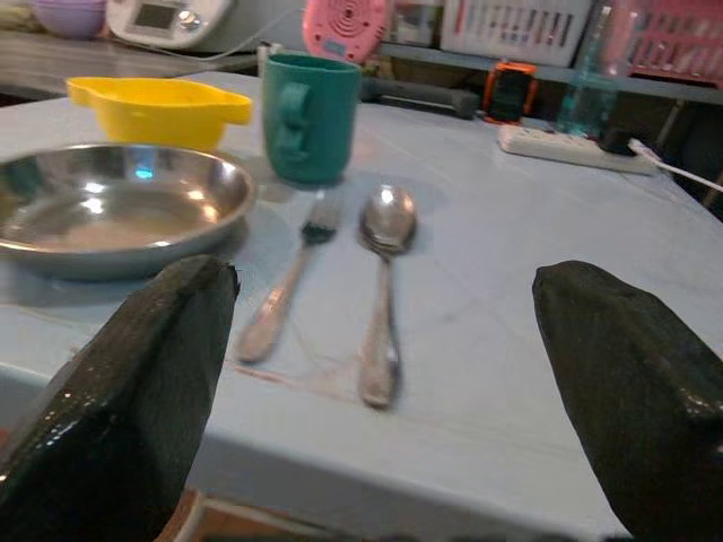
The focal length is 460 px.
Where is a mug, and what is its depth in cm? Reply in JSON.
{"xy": [310, 90], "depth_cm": 32.9}
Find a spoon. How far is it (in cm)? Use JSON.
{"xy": [388, 223], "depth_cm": 30.6}
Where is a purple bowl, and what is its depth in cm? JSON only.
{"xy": [69, 22], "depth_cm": 97.4}
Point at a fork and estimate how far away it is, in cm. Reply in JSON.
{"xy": [260, 335], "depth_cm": 21.4}
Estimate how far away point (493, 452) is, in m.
0.175
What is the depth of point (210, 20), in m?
0.918
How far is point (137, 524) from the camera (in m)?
0.062
